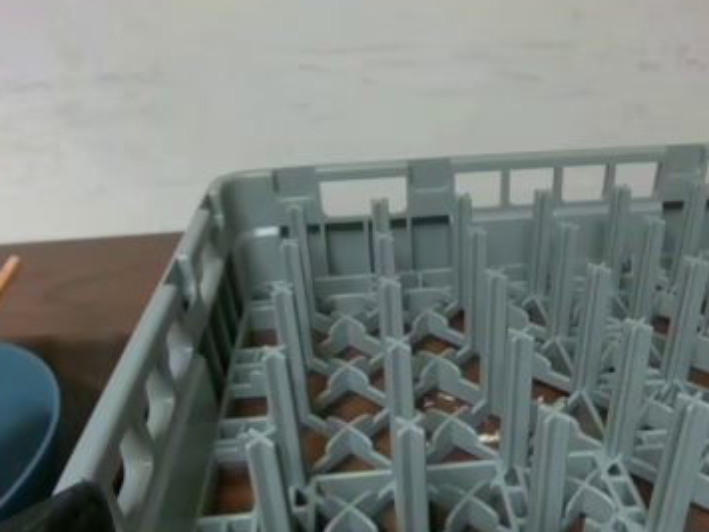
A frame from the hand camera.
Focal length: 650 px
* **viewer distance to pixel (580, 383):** 0.343 metres
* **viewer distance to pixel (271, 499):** 0.244 metres
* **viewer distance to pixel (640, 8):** 0.540 metres
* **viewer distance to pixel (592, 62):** 0.558 metres
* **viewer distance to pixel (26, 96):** 0.575 metres
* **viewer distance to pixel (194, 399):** 0.323 metres
